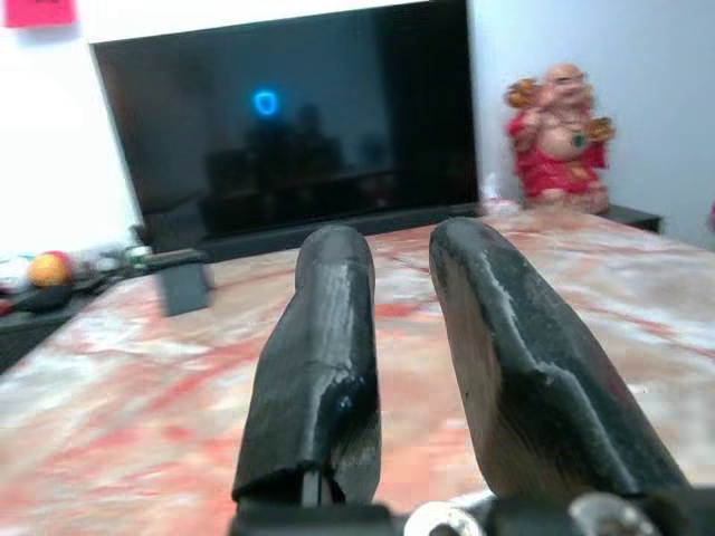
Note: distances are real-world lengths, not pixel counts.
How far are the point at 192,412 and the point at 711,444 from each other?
378 millimetres

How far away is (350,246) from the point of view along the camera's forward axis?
86 millimetres

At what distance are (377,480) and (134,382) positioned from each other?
46.8cm

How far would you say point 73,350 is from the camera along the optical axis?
23.41 inches

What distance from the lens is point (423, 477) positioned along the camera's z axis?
276mm

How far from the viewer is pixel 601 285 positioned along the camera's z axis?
0.501 metres

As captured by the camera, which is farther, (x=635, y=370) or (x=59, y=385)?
(x=59, y=385)

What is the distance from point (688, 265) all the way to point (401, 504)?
45.7 cm

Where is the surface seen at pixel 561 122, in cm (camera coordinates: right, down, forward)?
(60.3, -41.9, 132.2)

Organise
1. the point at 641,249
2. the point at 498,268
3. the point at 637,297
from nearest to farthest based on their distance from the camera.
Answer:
the point at 498,268 → the point at 637,297 → the point at 641,249

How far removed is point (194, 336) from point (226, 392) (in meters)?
0.165

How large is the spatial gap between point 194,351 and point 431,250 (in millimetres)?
478

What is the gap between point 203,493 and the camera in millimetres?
300

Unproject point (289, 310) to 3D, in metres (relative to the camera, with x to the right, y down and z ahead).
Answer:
(-0.011, 0.008, 0.074)

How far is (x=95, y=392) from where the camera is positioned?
466 mm

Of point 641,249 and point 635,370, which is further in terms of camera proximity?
point 641,249

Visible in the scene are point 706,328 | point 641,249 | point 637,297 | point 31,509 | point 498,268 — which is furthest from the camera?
point 641,249

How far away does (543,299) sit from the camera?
2.67 inches

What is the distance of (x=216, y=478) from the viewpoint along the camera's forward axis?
31.1 centimetres

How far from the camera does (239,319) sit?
59.1 cm

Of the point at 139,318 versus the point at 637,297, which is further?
the point at 139,318

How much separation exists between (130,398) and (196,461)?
15.3 cm

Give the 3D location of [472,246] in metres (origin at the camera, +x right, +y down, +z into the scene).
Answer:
(0.020, -0.003, 0.080)
